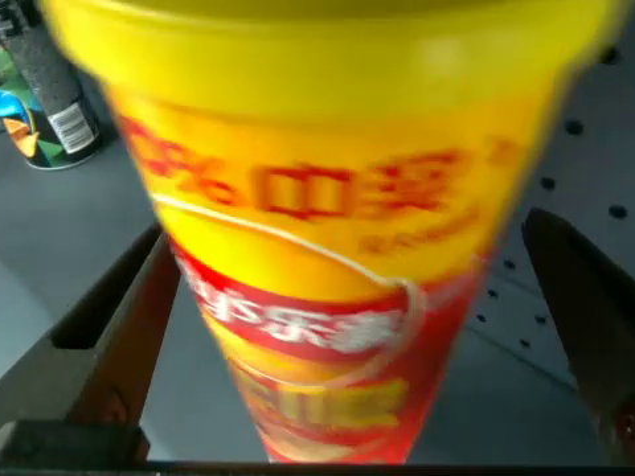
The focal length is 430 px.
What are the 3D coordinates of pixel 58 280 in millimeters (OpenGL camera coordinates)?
(-168, -28, -283)

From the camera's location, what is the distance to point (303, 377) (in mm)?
88

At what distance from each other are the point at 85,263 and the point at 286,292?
268 mm

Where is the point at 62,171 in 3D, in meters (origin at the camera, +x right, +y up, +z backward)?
(-0.210, 0.055, -0.360)

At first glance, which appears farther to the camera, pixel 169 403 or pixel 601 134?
pixel 169 403

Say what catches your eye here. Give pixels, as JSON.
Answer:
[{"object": "can", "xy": [323, 265]}]

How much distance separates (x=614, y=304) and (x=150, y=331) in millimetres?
96

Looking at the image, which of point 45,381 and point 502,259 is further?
point 502,259

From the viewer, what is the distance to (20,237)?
310 mm

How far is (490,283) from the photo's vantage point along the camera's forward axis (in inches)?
8.73

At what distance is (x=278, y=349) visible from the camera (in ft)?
0.270

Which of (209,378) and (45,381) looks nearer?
(45,381)

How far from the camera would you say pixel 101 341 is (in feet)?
0.258

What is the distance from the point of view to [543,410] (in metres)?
0.219

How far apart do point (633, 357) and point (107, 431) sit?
8.8 cm

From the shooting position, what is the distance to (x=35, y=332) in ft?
0.843

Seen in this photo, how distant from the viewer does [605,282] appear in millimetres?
89

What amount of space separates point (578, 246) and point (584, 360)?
25 mm
